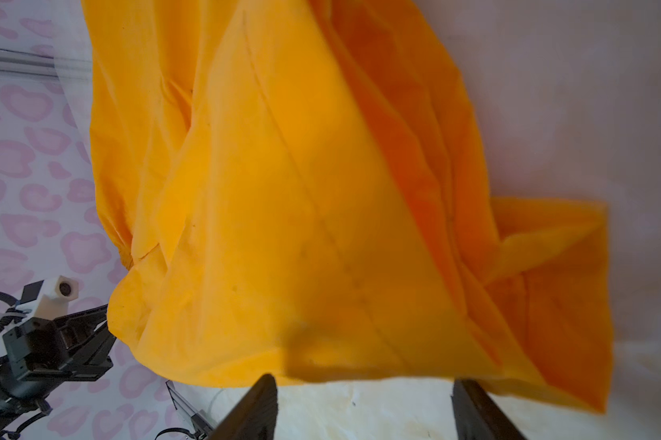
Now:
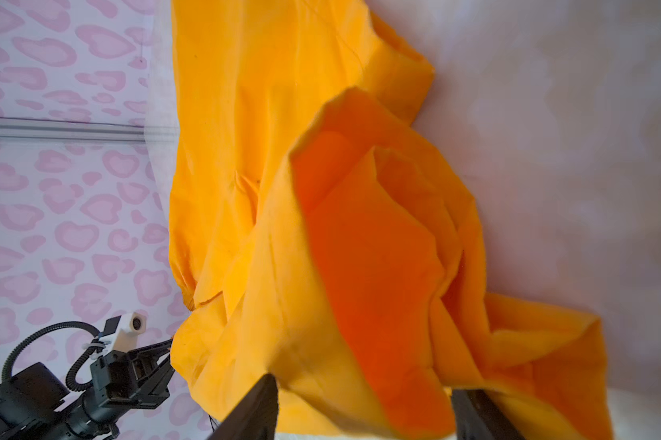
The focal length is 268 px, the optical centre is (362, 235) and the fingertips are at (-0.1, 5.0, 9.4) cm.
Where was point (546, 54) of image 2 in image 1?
out of view
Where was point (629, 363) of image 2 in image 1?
[632, 250]
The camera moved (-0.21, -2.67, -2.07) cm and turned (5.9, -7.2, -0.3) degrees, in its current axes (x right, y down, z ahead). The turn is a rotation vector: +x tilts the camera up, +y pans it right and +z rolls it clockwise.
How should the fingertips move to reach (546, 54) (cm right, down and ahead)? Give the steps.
Same point in image 1: out of view, so can't triangulate
Depth by eye ≈ 8.2 cm
Right of the camera ≈ 5.6 cm
Down from the camera ≈ -5.2 cm
From the fingertips = (right, down, depth) − fingertips = (5.6, -5.2, 8.2) − (-0.1, 5.0, 9.4) = (5.7, -10.2, -1.2) cm
Between the fingers? no
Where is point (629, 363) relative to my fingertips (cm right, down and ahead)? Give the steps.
Same point in image 1: (632, 250)
Lens distortion: small, but non-square pixels can throw off triangulation
Depth by eye ≈ 8.2 cm
Right of the camera ≈ 8.2 cm
Down from the camera ≈ 3.7 cm
From the fingertips = (right, down, depth) − fingertips = (8.2, 3.7, 8.2) − (-0.1, 5.0, 9.4) = (8.3, -1.3, -1.2) cm
Between the fingers? no
